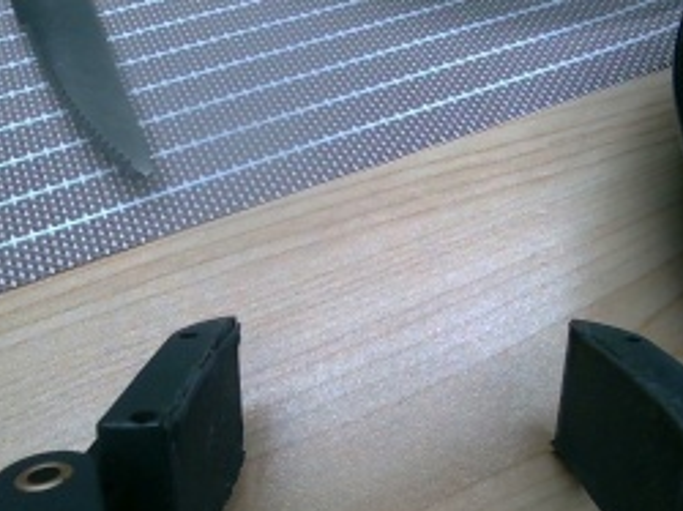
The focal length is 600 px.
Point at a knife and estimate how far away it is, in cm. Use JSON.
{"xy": [113, 124], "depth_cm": 14.1}
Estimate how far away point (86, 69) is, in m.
0.151
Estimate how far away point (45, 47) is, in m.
0.156
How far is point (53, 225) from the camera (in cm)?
13.1
